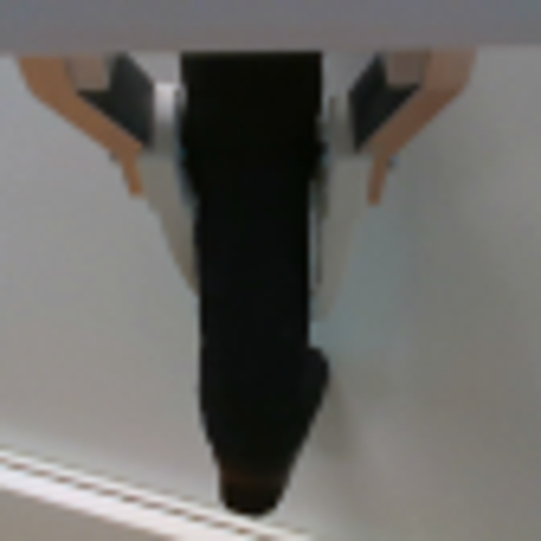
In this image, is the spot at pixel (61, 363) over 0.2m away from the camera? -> yes
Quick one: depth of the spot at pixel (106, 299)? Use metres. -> 0.305m
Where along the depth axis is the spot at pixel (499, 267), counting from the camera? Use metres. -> 0.263m
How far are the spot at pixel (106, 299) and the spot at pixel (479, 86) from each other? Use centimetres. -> 18.0cm
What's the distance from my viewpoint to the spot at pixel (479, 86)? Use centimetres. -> 24.1cm
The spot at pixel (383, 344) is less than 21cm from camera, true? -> no
